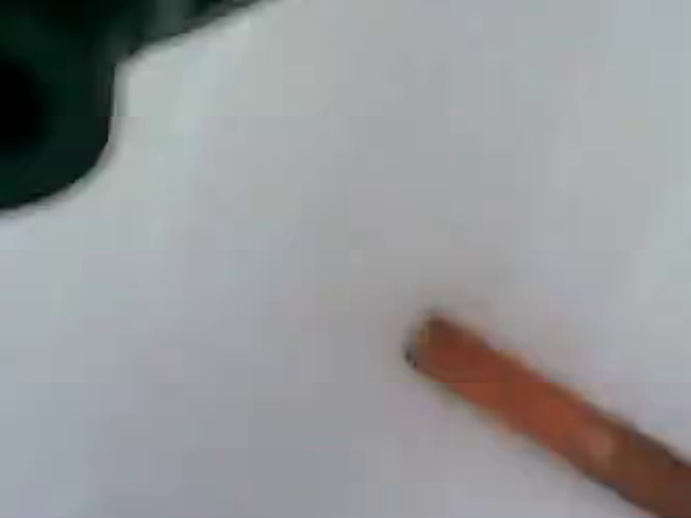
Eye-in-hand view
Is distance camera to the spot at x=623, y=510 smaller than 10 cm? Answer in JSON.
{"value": false}
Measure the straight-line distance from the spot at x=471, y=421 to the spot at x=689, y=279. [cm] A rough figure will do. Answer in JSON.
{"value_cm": 8}
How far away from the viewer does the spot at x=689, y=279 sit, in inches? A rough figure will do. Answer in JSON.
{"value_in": 11}
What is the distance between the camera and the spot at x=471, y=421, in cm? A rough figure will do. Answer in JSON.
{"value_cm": 28}
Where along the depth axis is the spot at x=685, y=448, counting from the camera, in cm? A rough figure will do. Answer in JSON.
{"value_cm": 27}
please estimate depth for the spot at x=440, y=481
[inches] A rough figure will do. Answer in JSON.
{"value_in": 11}
